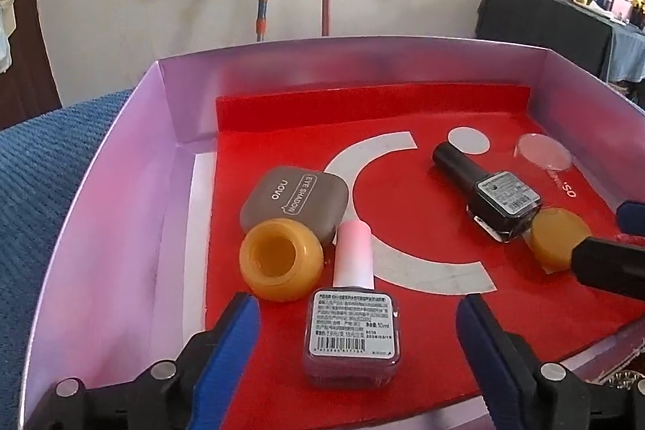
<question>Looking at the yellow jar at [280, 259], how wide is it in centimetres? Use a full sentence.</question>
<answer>The width across the yellow jar at [280, 259] works out to 3.5 cm.</answer>
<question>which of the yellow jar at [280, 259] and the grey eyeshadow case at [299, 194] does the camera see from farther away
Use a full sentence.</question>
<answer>Checking the yellow jar at [280, 259] against the grey eyeshadow case at [299, 194], the farther from the camera turns out to be the grey eyeshadow case.</answer>
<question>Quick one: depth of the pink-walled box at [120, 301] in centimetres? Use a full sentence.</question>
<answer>The pink-walled box at [120, 301] has a depth from the camera of 11.3 cm.</answer>
